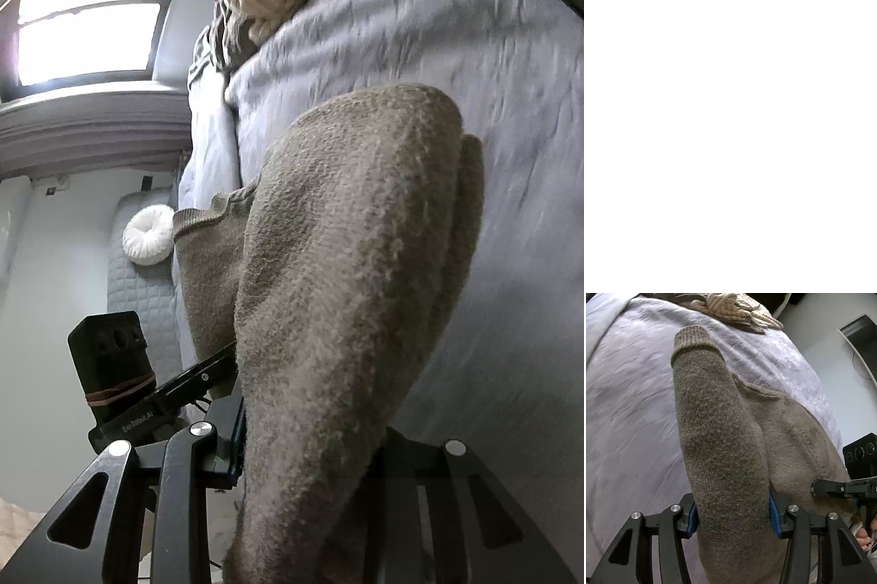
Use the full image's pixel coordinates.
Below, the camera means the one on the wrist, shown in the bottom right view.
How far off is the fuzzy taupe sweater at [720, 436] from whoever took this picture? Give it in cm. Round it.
~9 cm.

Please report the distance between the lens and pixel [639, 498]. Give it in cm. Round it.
~14 cm.

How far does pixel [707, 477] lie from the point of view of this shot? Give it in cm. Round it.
~8 cm.

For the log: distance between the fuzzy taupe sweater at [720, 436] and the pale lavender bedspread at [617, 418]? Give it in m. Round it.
~0.18 m.

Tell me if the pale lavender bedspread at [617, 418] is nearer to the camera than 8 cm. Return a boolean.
False

